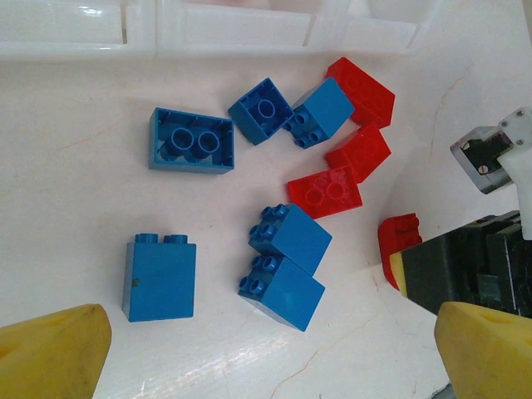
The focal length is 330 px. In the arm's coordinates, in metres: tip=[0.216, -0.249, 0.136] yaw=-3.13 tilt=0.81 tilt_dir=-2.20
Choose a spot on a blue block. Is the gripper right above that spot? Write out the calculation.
Blue block: pixel (160, 276)
Spot straight below the gripper: (181, 292)
Gap right in the image ≈ -0.011 m
Gap up in the image ≈ 0.008 m
Image right, in the arm's axes = (cos(yaw), sin(yaw)) = (cos(-3.13), sin(-3.13)) = (-1.000, -0.012)
Image up, in the arm's axes = (-sin(yaw), cos(yaw)) = (0.012, -1.000)
Move = gap right × image right + gap up × image up = -0.011 × (-1.000, -0.012) + 0.008 × (0.012, -1.000) = (0.011, -0.008) m
New position = tip + move = (0.216, -0.249) + (0.011, -0.008) = (0.227, -0.257) m
Distance to move = √(0.011² + (-0.008)²) = 0.014 m
Lined up (within 0.02 m)? 0.014 < 0.02, so yes
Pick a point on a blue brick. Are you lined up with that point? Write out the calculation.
Blue brick: pixel (278, 284)
Spot straight below the gripper: (181, 292)
Gap right in the image ≈ 0.059 m
Gap up in the image ≈ 0.000 m
Image right, in the arm's axes = (cos(yaw), sin(yaw)) = (cos(-3.13), sin(-3.13)) = (-1.000, -0.012)
Image up, in the arm's axes = (-sin(yaw), cos(yaw)) = (0.012, -1.000)
Move = gap right × image right + gap up × image up = 0.059 × (-1.000, -0.012) + 0.000 × (0.012, -1.000) = (-0.059, -0.001) m
New position = tip + move = (0.216, -0.249) + (-0.059, -0.001) = (0.157, -0.250) m
Distance to move = √((-0.059)² + (-0.001)²) = 0.059 m
Lined up (within 0.02 m)? 0.059 ≥ 0.02, so no
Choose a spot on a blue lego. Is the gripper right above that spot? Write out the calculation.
Blue lego: pixel (261, 112)
Spot straight below the gripper: (181, 292)
Gap right in the image ≈ 0.052 m
Gap up in the image ≈ 0.111 m
Image right, in the arm's axes = (cos(yaw), sin(yaw)) = (cos(-3.13), sin(-3.13)) = (-1.000, -0.012)
Image up, in the arm's axes = (-sin(yaw), cos(yaw)) = (0.012, -1.000)
Move = gap right × image right + gap up × image up = 0.052 × (-1.000, -0.012) + 0.111 × (0.012, -1.000) = (-0.051, -0.112) m
New position = tip + move = (0.216, -0.249) + (-0.051, -0.112) = (0.165, -0.361) m
Distance to move = √((-0.051)² + (-0.112)²) = 0.123 m
Lined up (within 0.02 m)? 0.123 ≥ 0.02, so no
